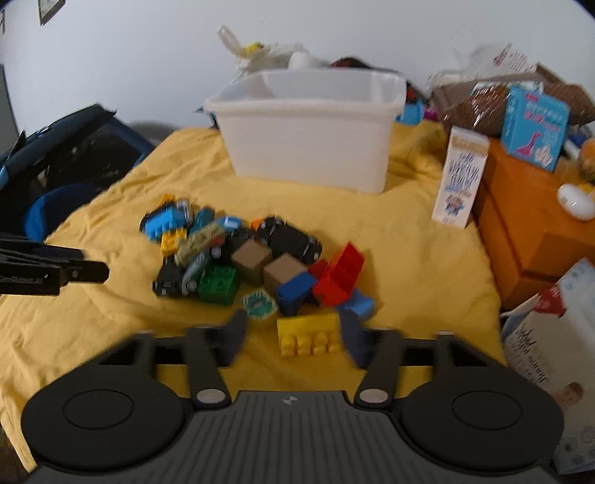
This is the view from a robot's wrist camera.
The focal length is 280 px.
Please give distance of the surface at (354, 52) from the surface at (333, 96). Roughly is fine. 31 centimetres.
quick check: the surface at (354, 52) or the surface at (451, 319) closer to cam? The surface at (451, 319).
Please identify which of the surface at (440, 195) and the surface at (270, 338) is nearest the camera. The surface at (270, 338).
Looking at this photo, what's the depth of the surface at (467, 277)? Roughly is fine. 23 centimetres.
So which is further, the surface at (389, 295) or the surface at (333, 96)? The surface at (333, 96).
